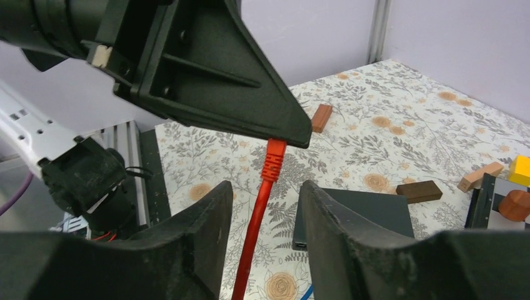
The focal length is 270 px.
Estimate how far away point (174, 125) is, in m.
0.635
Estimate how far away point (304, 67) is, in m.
0.776
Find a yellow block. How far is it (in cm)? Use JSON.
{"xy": [515, 172], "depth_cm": 41.8}
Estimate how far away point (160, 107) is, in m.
0.128
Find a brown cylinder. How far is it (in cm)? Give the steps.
Position in the image: (514, 206)
Opposite edges: (514, 190), (514, 220)
Apparent span = 220 - 190 = 30 px
Real span: about 3.9 cm
Depth = focal length * real span / apparent span = 270 * 3.9 / 30 = 35.1 cm
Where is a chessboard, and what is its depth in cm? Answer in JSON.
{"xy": [484, 217], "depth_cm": 35.2}
